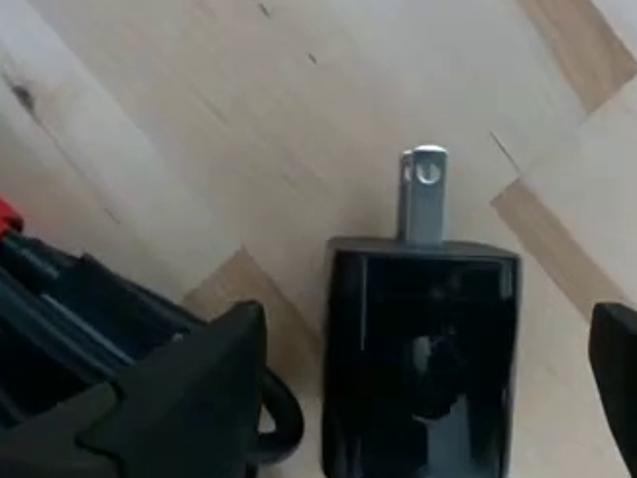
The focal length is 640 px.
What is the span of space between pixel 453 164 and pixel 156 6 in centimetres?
6.7

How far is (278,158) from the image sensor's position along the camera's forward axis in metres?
0.129

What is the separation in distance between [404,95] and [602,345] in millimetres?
61

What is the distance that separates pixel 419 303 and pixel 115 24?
0.265 feet

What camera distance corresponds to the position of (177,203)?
12.9 cm

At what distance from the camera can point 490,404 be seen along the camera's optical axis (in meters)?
0.100

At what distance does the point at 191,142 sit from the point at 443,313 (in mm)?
61

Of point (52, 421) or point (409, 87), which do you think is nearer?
point (52, 421)

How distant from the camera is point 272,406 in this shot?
11.9 cm

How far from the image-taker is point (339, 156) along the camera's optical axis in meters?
0.129

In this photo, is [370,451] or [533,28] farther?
[533,28]

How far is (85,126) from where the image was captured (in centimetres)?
12.8

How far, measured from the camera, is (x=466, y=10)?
127 millimetres

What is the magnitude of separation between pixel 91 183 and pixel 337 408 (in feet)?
0.217

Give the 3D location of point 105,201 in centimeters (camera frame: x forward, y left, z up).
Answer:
(12.9, 4.1, 0.7)

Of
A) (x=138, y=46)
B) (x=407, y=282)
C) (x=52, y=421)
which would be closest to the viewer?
(x=52, y=421)

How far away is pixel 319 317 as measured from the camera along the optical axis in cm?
13.1

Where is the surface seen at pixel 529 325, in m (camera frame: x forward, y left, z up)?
(0.131, -0.045, -0.018)

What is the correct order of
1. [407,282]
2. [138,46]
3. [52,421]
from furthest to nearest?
[138,46] → [407,282] → [52,421]

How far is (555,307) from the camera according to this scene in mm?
131

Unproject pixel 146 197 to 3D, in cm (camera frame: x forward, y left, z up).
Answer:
(12.9, 3.3, 0.8)

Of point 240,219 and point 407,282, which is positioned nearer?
point 407,282

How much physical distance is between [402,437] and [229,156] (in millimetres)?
63
